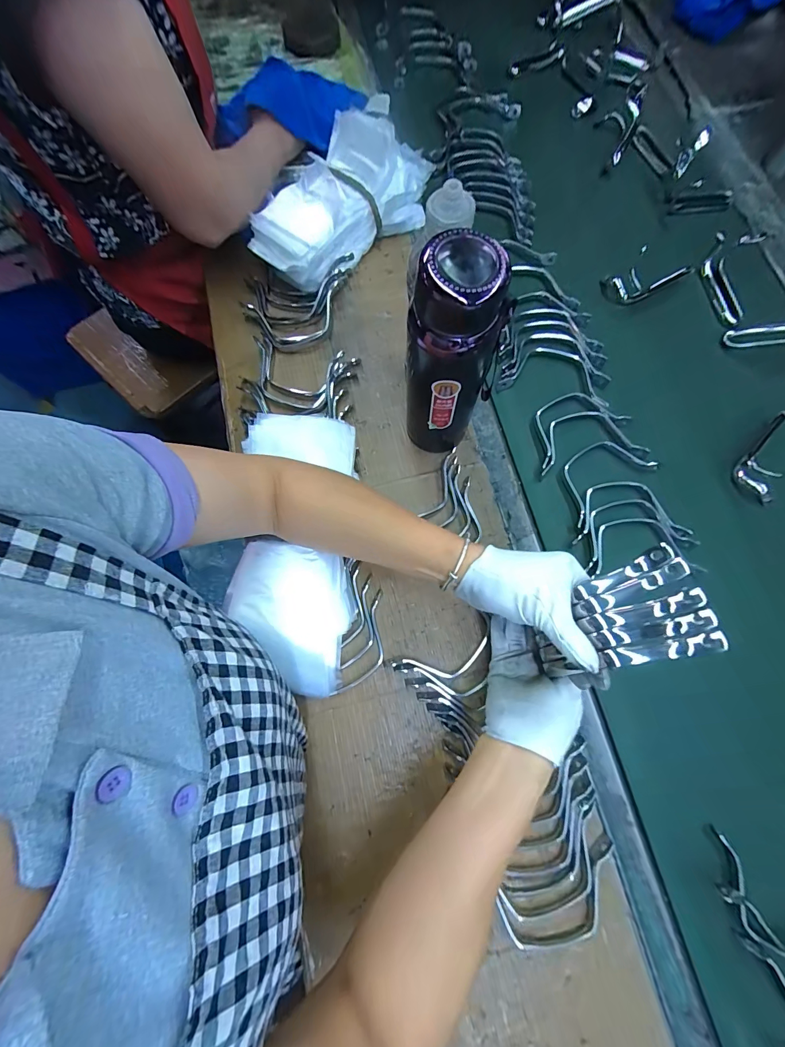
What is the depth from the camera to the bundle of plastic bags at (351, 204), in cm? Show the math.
Edge pixels: (250, 250), (410, 148)
Actual size across the view ~ 26.8 cm
Size in pixels = sqrt((410 - 250)**2 + (250 - 148)**2) = 190 px
Focal length ~ 370 px
Depth = focal length * actual size / size in pixels = 370 * 26.8 / 190 = 52.2 cm
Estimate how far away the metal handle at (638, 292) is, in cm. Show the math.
Edge pixels: (605, 297), (691, 266)
Actual size across the view ~ 13.5 cm
Size in pixels = sqrt((691 - 605)**2 + (297 - 266)**2) = 91 px
Depth = focal length * actual size / size in pixels = 370 * 13.5 / 91 = 54.9 cm
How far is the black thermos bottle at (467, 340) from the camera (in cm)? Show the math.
Edge pixels: (477, 232), (430, 453)
Actual size across the view ~ 22.6 cm
Size in pixels = sqrt((477 - 430)**2 + (453 - 232)**2) = 226 px
Depth = focal length * actual size / size in pixels = 370 * 22.6 / 226 = 37.0 cm
